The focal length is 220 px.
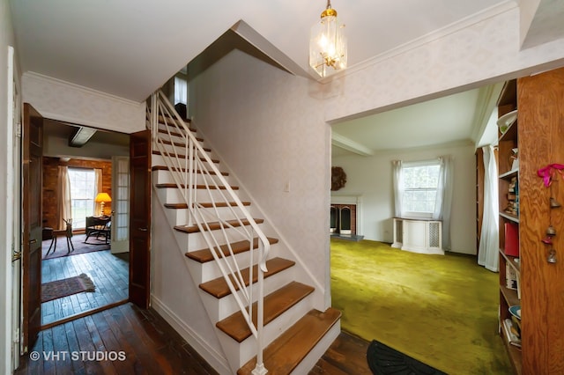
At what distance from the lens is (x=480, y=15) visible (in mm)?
1365

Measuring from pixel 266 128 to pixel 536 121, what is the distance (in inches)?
86.3

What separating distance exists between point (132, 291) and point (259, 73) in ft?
10.2

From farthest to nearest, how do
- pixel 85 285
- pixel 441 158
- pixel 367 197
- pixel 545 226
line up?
pixel 367 197 → pixel 441 158 → pixel 85 285 → pixel 545 226

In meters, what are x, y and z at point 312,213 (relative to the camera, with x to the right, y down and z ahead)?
(0.30, 0.26, 2.19)

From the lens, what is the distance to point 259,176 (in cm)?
274

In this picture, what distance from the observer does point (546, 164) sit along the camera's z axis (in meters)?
1.29

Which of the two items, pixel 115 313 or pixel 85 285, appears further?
pixel 85 285

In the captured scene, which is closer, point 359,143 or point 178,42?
point 178,42

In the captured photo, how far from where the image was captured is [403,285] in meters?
3.12

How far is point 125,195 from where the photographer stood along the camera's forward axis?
5086mm

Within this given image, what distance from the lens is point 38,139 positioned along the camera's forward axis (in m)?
2.08

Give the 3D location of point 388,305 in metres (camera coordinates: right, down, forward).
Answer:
(1.24, 1.38, 2.55)

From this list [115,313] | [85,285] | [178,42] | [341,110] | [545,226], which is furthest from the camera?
[85,285]

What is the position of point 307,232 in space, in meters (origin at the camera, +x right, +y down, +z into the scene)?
(0.26, 0.47, 2.24)

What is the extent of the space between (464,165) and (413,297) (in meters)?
3.59

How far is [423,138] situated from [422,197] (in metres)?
1.54

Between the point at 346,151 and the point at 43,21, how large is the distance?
18.8 ft

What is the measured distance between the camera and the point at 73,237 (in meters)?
6.65

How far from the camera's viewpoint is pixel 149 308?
8.27 feet

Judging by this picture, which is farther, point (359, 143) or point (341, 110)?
point (359, 143)

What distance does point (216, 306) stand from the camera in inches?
65.6

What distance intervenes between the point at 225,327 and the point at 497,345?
92.2 inches
